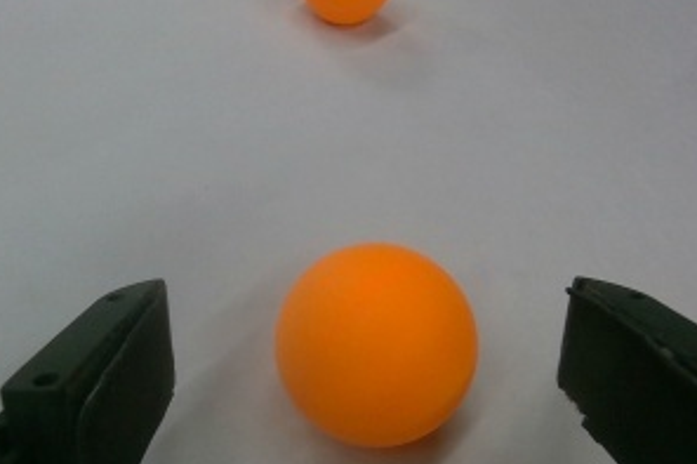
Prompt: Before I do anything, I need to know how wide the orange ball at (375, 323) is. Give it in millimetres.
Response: 37 mm

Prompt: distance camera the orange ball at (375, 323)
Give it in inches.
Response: 3.4 in

